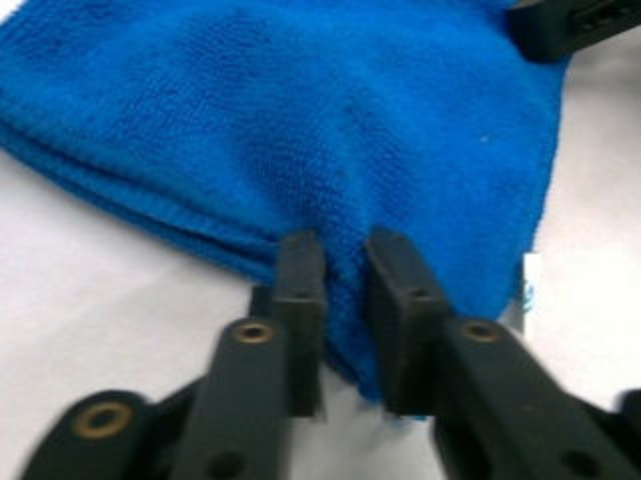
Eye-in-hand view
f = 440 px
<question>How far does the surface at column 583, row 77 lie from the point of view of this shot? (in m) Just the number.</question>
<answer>0.181</answer>
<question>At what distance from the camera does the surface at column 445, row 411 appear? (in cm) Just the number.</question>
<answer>7.0</answer>
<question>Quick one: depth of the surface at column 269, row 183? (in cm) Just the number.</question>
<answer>9.4</answer>
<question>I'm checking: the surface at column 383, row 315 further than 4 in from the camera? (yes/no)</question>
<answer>No</answer>
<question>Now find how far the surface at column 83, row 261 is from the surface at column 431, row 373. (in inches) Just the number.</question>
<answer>3.3</answer>
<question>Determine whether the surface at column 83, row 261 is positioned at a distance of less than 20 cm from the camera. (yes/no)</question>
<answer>Yes</answer>
